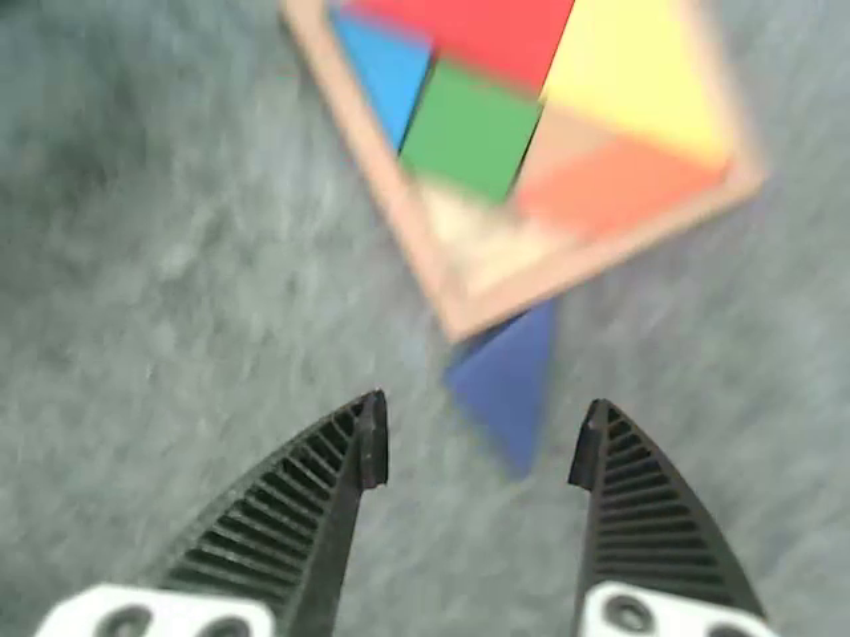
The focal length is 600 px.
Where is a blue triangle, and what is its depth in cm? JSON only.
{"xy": [497, 381], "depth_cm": 20.4}
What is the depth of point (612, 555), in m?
0.085
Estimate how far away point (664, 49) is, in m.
0.197
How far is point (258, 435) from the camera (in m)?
0.204
